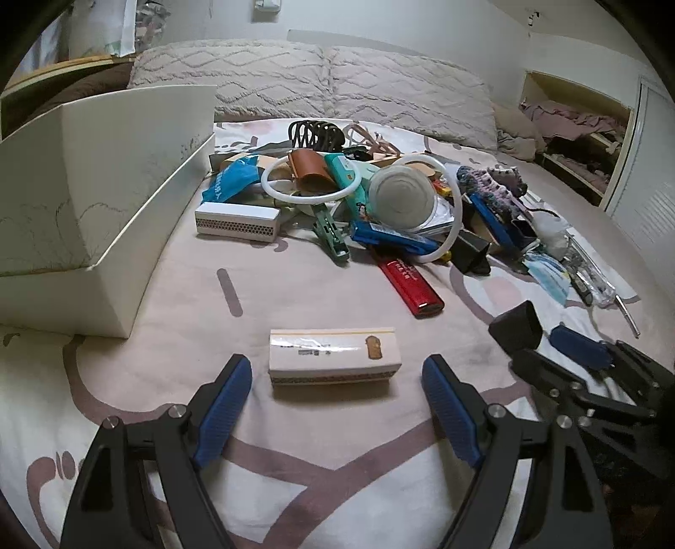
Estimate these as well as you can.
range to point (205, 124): 9.0 inches
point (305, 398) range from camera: 4.0 inches
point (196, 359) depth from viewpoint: 4.2 inches
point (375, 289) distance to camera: 6.3 inches
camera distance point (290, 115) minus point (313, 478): 19.7 inches
